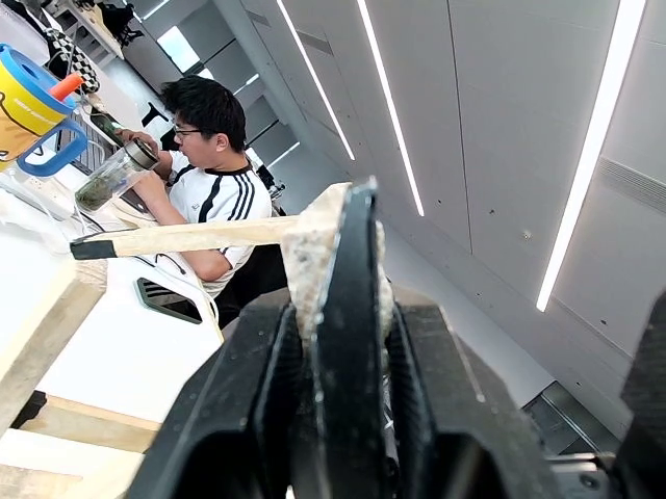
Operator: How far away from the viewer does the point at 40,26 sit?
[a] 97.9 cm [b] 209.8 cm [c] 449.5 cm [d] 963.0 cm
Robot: a
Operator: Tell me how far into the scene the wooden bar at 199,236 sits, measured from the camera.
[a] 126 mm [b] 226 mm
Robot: a
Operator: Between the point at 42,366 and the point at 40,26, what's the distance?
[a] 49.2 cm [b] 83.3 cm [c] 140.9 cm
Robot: c
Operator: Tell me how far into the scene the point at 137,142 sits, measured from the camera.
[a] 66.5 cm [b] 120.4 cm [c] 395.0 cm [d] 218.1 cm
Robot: a
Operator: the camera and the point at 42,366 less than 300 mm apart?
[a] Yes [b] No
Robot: a
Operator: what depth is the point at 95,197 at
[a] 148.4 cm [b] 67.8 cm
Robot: b
